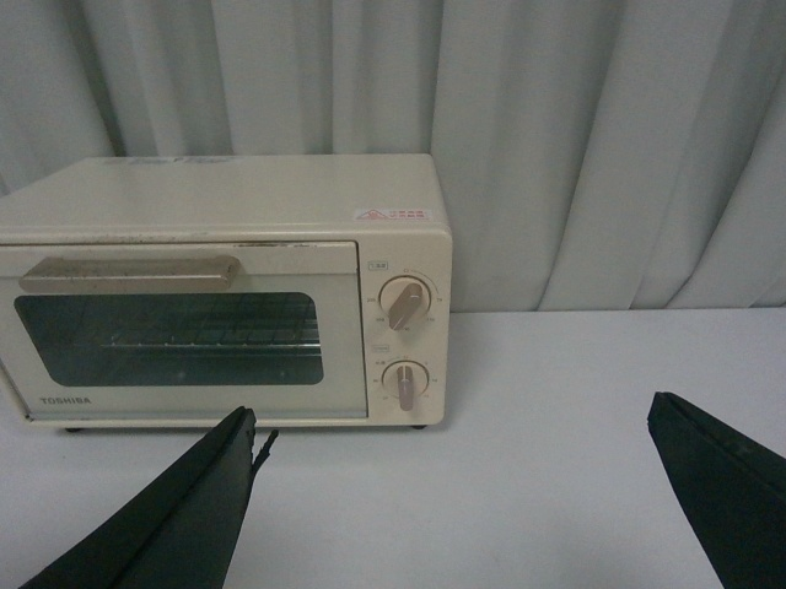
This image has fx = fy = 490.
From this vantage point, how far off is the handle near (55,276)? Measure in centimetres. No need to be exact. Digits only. 31
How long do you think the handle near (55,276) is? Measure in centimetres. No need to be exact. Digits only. 13
